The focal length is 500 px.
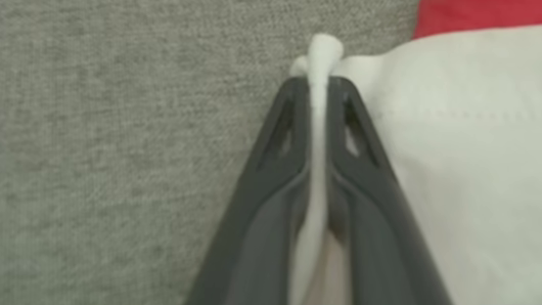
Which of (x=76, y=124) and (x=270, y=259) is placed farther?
(x=76, y=124)

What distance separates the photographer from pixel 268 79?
0.328 feet

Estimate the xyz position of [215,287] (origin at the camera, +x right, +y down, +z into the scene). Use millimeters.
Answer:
(-7, 17, 67)

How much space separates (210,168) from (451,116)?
1.79 inches

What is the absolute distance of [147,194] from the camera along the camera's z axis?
89 mm

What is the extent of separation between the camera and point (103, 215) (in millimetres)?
87

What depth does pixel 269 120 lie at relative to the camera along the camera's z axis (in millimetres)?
90

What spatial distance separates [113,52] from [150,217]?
36 millimetres

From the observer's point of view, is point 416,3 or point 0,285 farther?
point 416,3

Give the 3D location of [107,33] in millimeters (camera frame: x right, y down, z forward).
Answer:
(-34, -25, 103)

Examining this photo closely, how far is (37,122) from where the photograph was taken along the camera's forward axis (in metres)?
0.094

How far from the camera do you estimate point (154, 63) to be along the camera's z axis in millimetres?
100

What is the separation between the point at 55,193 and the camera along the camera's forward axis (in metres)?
0.088

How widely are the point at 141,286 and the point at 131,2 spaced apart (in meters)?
0.059

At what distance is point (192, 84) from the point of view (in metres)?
0.099

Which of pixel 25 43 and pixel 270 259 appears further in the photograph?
pixel 25 43

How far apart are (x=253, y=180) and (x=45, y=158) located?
38 millimetres

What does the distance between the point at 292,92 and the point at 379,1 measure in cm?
3.6

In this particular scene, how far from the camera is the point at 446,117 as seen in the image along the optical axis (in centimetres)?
9.2

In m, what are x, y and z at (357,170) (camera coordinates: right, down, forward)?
(0.014, 0.003, 0.081)
